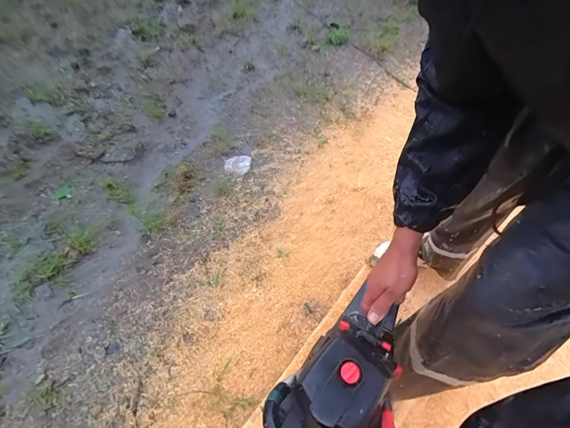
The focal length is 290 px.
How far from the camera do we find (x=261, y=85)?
2263mm

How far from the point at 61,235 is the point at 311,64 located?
226.6cm

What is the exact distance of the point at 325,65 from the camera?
2541 millimetres

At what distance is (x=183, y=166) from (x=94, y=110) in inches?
42.38

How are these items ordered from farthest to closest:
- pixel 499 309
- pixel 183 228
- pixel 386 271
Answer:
pixel 183 228 > pixel 386 271 > pixel 499 309

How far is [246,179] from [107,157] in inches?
31.57

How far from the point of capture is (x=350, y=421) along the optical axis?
0.403m

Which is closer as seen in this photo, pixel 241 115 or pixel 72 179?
pixel 72 179

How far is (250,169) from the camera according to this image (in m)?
1.571

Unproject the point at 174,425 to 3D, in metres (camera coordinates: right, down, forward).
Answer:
(-0.327, 0.626, 0.863)

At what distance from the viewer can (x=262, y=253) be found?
1.241m

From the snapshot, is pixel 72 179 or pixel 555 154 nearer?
pixel 555 154

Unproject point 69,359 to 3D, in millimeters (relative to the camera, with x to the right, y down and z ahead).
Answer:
(-719, 484, 974)

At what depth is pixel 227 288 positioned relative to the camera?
1.141 meters

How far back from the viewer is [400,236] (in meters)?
0.483

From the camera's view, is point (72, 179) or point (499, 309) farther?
point (72, 179)

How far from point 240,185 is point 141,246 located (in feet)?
1.772

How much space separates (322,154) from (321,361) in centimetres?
134.5

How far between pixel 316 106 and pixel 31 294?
1.792 m

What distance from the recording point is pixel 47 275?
3.812ft

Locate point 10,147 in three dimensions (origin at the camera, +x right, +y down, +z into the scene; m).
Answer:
(-1.630, -0.397, 1.735)

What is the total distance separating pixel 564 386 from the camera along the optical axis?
0.824ft

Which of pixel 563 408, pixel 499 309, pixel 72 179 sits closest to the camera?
pixel 563 408
